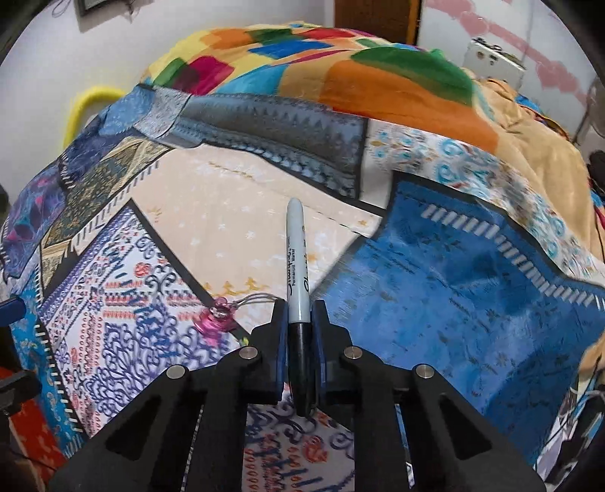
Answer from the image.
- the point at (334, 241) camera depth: 151 millimeters
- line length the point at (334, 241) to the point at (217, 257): 77 millimeters
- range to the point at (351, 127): 187 millimeters
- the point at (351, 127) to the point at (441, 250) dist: 133 millimeters
